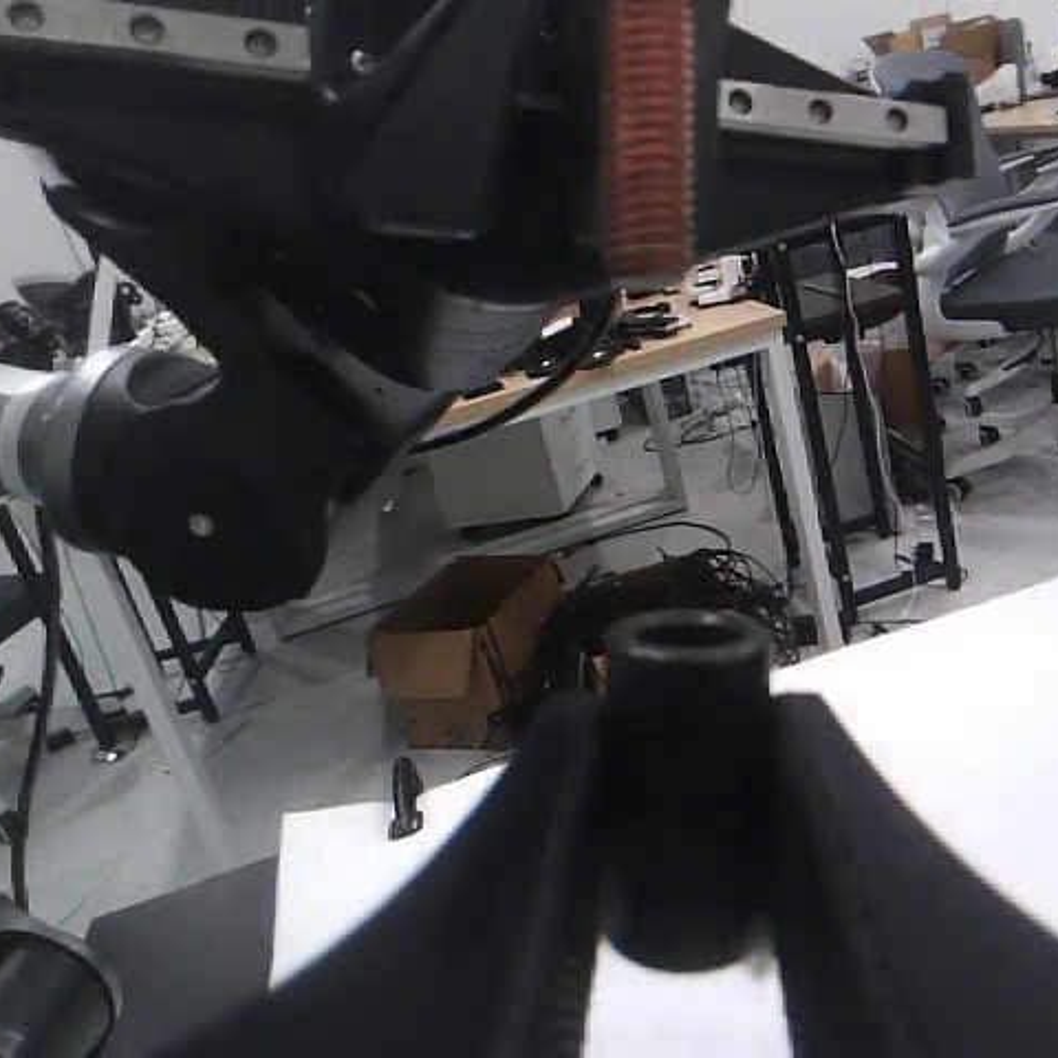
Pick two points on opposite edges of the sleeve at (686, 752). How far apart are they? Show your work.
Actual size ≈ 3.5 cm
Edges: (686, 611), (686, 973)
Apparent size = 973 − 611 = 362 px
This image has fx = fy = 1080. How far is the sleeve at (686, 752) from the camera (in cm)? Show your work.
Depth = focal length × actual size / apparent size = 1080 × 3.5 / 362 = 10.4 cm
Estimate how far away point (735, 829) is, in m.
0.11
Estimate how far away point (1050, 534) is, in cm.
251.5
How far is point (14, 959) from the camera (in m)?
0.42
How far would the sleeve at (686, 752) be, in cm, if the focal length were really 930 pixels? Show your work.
Depth = focal length × actual size / apparent size = 930 × 3.5 / 362 = 9.0 cm
